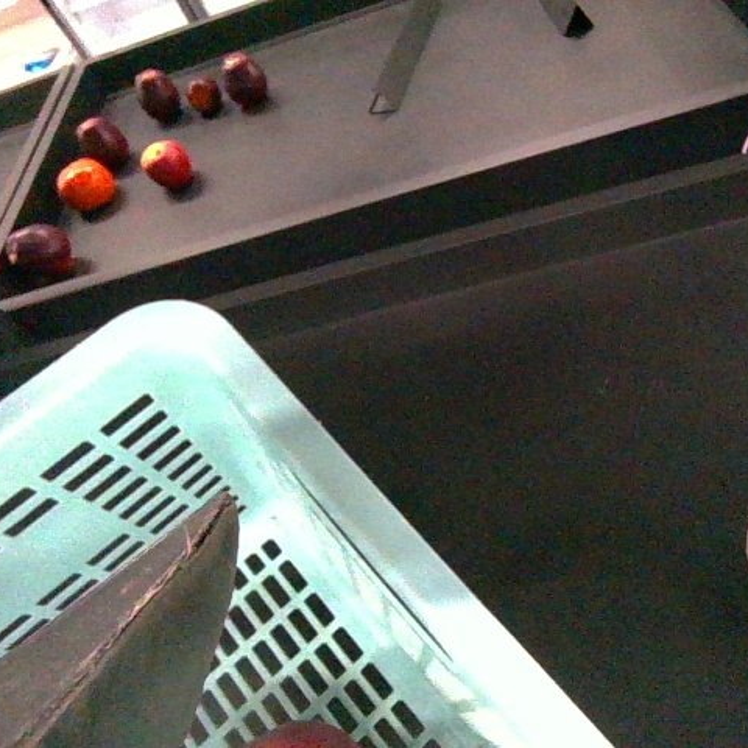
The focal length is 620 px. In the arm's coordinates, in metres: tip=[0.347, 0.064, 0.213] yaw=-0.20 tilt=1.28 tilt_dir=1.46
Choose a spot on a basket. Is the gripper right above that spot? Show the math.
Basket: at (352, 631)
Spot straight below the gripper: (572, 712)
Error right in the image ≈ -0.140 m
Error up in the image ≈ 0.091 m
Image right, in the arm's axes = (cos(yaw), sin(yaw)) = (cos(-0.20), sin(-0.20)) = (0.980, -0.199)
Image up, in the arm's axes = (-sin(yaw), cos(yaw)) = (0.199, 0.980)
Move = error right * image right + error up * image up = -0.140 * (0.980, -0.199) + 0.091 * (0.199, 0.980) = (-0.119, 0.117) m
Goal = tip + move = (0.347, 0.064) + (-0.119, 0.117) = (0.228, 0.181) m
Length of the move = sqrt((-0.119)^2 + 0.117^2) = 0.167 m
Lined up (within 0.02 m)? 0.167 >= 0.02, so no
